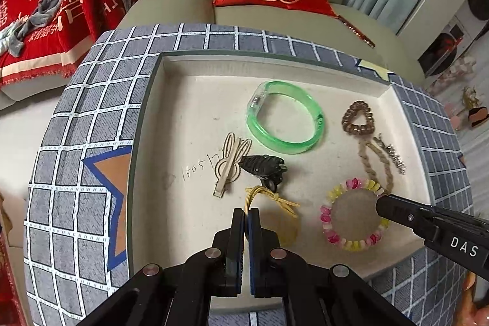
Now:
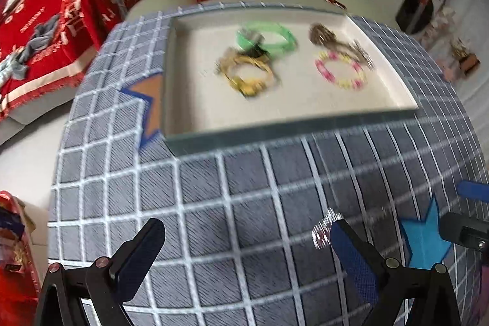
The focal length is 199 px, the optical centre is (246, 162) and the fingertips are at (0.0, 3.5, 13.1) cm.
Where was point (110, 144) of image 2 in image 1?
[76, 242]
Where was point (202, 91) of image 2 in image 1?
[185, 210]
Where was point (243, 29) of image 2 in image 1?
[256, 94]
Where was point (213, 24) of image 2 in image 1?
[218, 72]
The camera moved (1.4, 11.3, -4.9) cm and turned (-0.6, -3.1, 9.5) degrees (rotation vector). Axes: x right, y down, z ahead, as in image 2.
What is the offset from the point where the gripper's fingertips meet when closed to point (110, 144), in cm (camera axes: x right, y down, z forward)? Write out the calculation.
Match in image 1: (76, 242)
Lens distortion: too large to triangulate
Depth: about 17.3 cm
Right of the camera: about -14.4 cm
Down from the camera: about -2.0 cm
From the fingertips = (right, down, depth) - fingertips = (-14.4, -2.0, 17.3) - (0.0, 3.5, 13.1) = (-14.4, -5.5, 4.2) cm
If I closed now, would that point be between the fingertips? no
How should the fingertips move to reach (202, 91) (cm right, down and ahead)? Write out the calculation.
Match in image 1: (185, 210)
Lens distortion: small
Without the rotation = (185, 210) rotated by (0.6, 3.1, -9.5) degrees = (205, 216)
Disparity in y = 216 - 91 = 125 px
Pixels from centre = 216 - 162 = 54 px
Depth = (focal length * move down - pixels from centre * move ahead) / disparity = (199 * 11.3 - 54 * (-4.9)) / 125 = (2248.7 - (-264.6)) / 125 = 2513.3 / 125 = 20.1 cm
Right of the camera: about -4.8 cm
Down from the camera: about -7.7 cm
From the fingertips = (right, down, depth) - fingertips = (-4.8, -7.7, 20.1) - (0.0, 3.5, 13.1) = (-4.8, -11.2, 7.0) cm
If I closed now, would that point be between the fingertips? no
